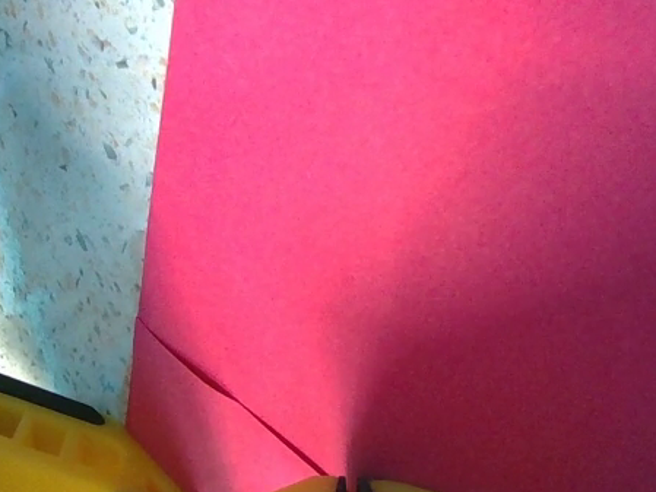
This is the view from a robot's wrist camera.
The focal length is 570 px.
Checking: how far is the spot at (180, 447) from my camera right now (centimetres)? Leave out the unit. 12.1
how far between the spot at (190, 0) and the spot at (398, 286)
Answer in centimetres. Leave out the unit. 5.3
Depth of the spot at (398, 286) from the viewer (centimetres)? Leave out the unit. 7.5
Please tell me the depth of the spot at (212, 368) as seen from the camera. Answer in centimetres. Leave out the unit. 10.6
Tell me the distance from the viewpoint to the spot at (192, 82). Answer in centimetres. Leave out the unit. 9.2
Can you tell how far the spot at (190, 0) is from the camera (centimetres)? Leave out the unit. 8.8
